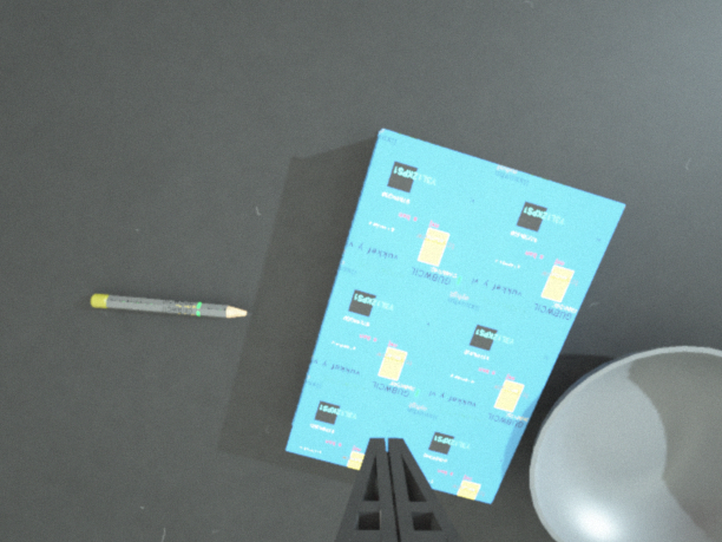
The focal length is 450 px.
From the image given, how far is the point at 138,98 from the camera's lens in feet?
0.771

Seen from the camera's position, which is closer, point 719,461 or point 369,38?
point 369,38

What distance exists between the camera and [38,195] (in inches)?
9.76

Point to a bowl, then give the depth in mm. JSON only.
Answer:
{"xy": [641, 455], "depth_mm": 289}

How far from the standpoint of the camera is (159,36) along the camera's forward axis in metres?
0.227

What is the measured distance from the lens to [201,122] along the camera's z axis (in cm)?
23.8

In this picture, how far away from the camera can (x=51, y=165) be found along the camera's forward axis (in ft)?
0.800

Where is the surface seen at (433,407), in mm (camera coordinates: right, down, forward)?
(41, 77, 254)

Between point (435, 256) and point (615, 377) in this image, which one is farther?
point (615, 377)

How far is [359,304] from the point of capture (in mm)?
238

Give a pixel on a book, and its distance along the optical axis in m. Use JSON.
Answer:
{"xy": [447, 312], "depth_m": 0.239}

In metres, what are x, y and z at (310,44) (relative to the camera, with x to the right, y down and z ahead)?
(-0.026, -0.115, 0.229)

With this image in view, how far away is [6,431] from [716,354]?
419 mm

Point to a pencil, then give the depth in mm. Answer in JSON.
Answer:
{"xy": [165, 306], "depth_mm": 257}

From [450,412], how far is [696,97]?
212 mm

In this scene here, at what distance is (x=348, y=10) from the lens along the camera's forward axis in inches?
8.86

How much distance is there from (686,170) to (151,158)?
290 mm

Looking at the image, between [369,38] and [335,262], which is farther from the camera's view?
[335,262]

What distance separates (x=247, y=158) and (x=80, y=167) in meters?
0.091

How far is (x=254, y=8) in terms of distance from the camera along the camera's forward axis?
225mm
